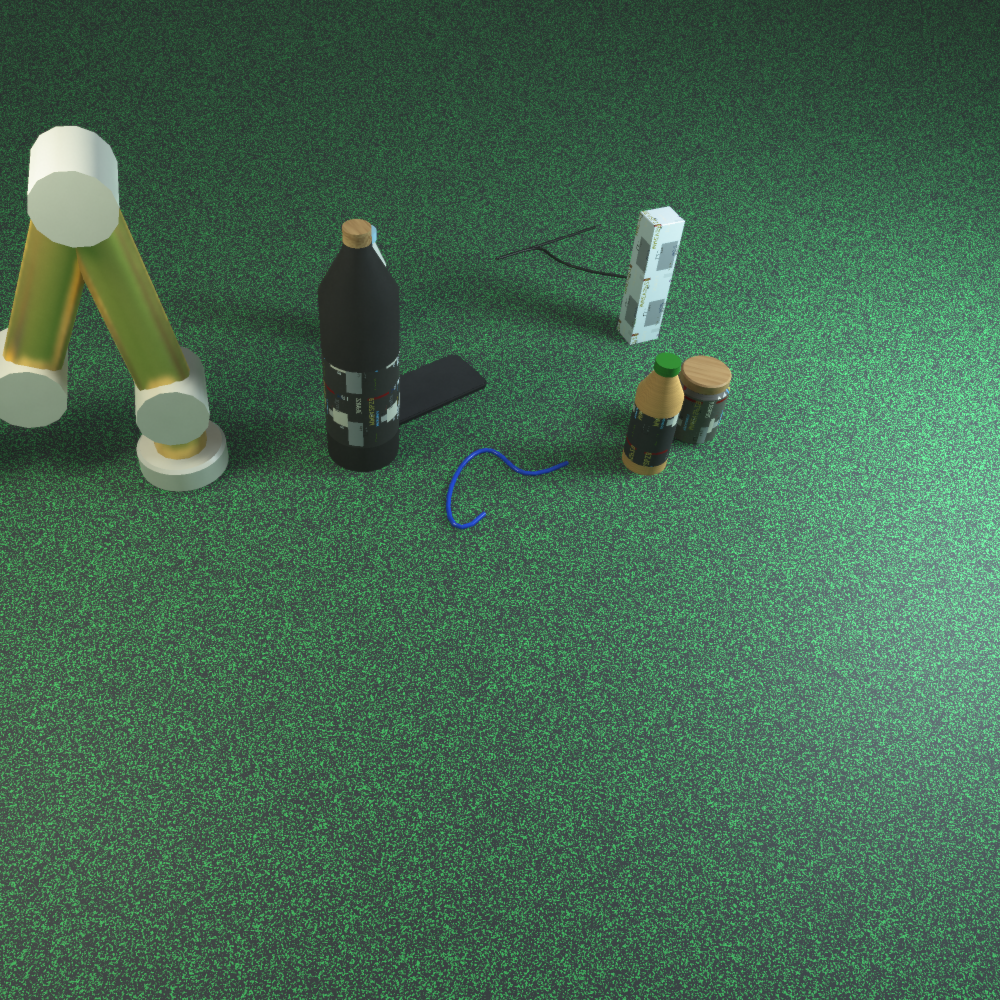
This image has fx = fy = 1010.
| the spot at pixel [219, 438] camera distance | 3.9 ft. |
| the phone at [436, 386] distance from the jar at [702, 398] | 1.1 ft. |
| the phone at [436, 386] range from camera | 4.4 ft. |
| Euclidean the spot at pixel [961, 605]–the bottle at [654, 417] | 1.3 ft. |
| nearer item, the jar at [702, 398] vs the spot at pixel [466, 44] | The jar at [702, 398]. |
| the bottle at [654, 417] observed depth | 3.9 ft. |
| range the spot at pixel [346, 45] to the spot at pixel [466, 44] | 0.8 ft. |
